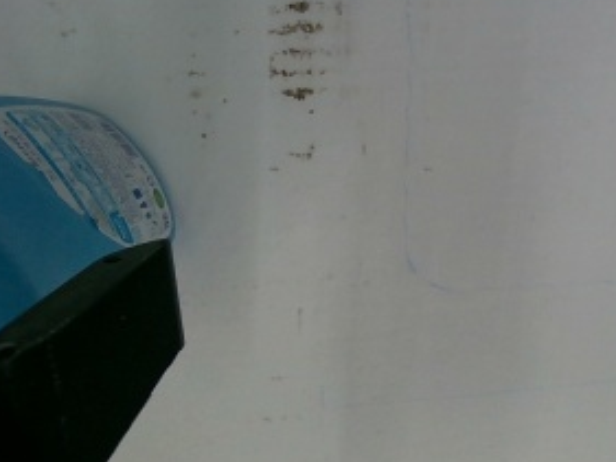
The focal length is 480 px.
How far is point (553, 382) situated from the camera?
0.988ft

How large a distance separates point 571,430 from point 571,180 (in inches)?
6.82

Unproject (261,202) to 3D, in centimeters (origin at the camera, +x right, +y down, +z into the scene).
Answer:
(-2.5, -1.6, 27.3)

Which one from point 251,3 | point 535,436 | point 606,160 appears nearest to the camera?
point 251,3

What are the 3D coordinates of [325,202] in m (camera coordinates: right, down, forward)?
(0.011, -0.016, 0.274)

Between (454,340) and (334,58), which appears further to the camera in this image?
(454,340)

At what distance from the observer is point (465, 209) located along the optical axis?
0.911ft

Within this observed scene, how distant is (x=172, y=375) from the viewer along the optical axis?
0.946 ft

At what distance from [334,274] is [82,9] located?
0.624 feet

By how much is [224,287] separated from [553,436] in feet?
0.796

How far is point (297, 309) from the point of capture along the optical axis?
0.285 m

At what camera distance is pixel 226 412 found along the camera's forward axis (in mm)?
294

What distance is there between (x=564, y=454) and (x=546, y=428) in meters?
0.026

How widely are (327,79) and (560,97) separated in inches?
5.48

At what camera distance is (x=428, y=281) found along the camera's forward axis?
11.22 inches

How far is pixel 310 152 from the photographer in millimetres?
269

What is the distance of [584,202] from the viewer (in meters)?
0.280

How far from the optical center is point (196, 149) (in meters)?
0.267

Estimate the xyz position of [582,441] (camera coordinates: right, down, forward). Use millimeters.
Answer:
(191, 147, 310)

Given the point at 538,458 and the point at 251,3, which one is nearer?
the point at 251,3

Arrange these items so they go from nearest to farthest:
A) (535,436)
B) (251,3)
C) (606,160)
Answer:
(251,3) → (606,160) → (535,436)

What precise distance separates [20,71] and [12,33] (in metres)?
0.018

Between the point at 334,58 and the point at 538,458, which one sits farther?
the point at 538,458
